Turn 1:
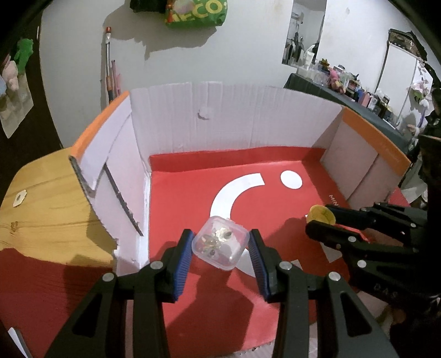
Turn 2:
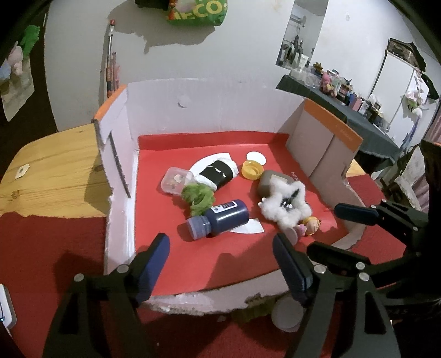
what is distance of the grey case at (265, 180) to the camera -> 211 millimeters
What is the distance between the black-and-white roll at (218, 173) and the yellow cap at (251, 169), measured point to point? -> 61 millimeters
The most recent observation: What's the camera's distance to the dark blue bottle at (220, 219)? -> 155 millimeters
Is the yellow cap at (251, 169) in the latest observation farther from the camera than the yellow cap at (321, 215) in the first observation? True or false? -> true
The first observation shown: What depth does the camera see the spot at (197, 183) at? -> 199 millimeters
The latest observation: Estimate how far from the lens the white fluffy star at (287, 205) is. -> 195 millimeters
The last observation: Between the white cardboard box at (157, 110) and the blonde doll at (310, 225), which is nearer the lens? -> the blonde doll
